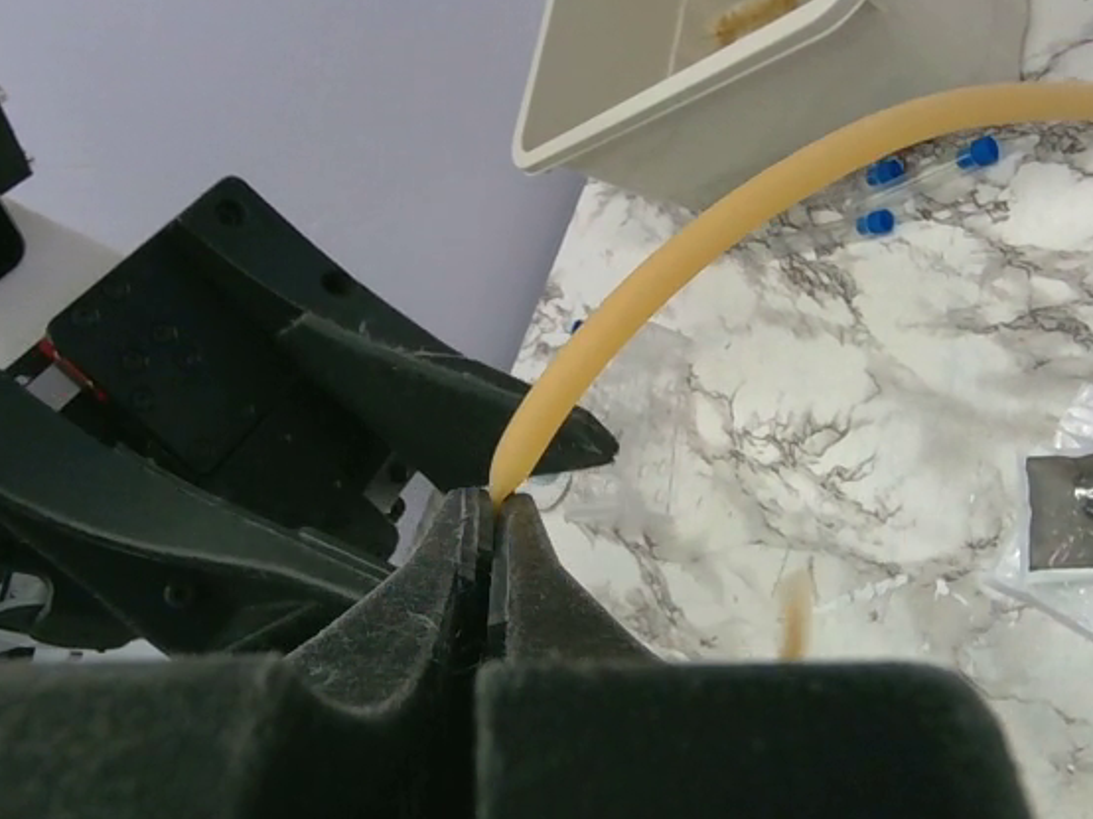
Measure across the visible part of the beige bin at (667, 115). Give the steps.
Real size ≈ 29.6 cm
Opposite edges: (533, 64), (1019, 64)
Size in pixels = 1019 - 533 = 486 px
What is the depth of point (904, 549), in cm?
41.5
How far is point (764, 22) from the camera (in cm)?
59.8
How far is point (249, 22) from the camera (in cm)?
68.2
